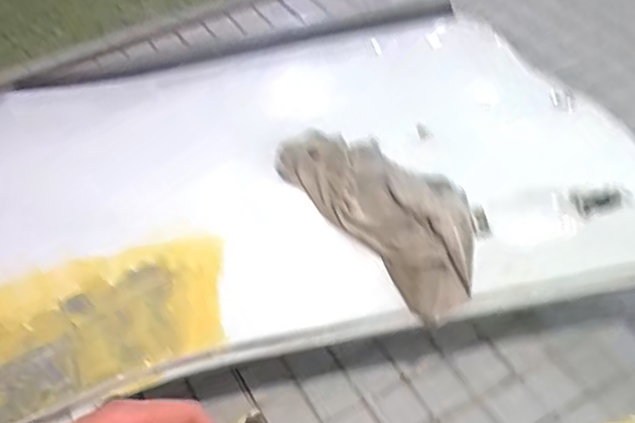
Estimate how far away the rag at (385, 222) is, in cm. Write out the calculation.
Edge pixels: (308, 131), (470, 298)
Physical span ≈ 34.7 cm
Span in the image = √((470 − 308)² + (298 − 131)²) = 233 px
Focal length ≈ 600 px
Distance = focal length × physical span / span in the image = 600 × 34.7 / 233 = 89.4 cm
